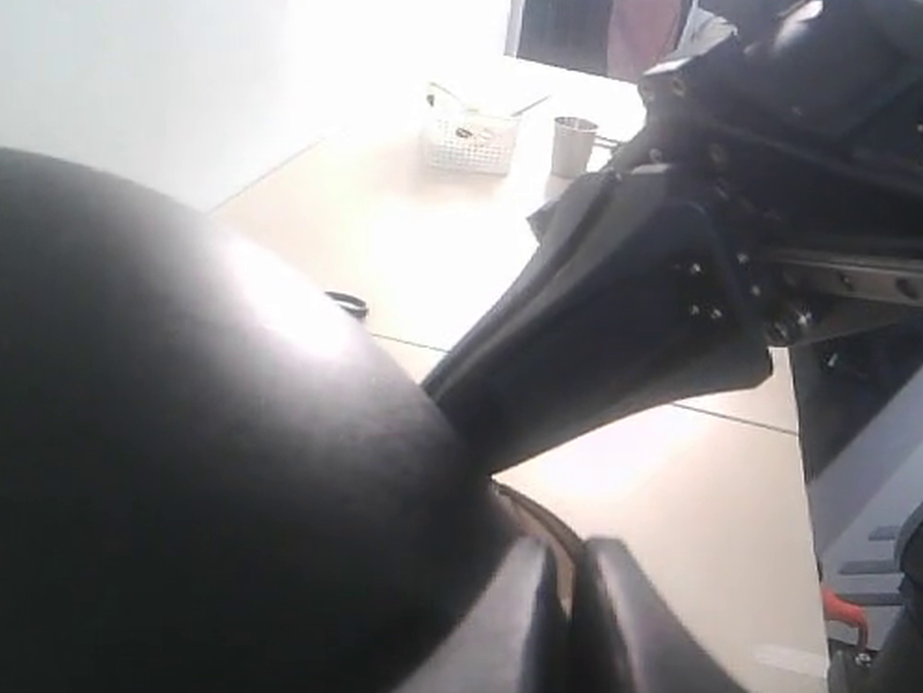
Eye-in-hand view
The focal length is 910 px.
(1) How wide is the white basket, for grasping purposes, in m?
Solution: 0.07 meters
(2) camera to the cup distance pls
(in m)
Solution: 1.22 meters
(3) Can u tell how long the white basket is
(in m)
Solution: 0.12 meters
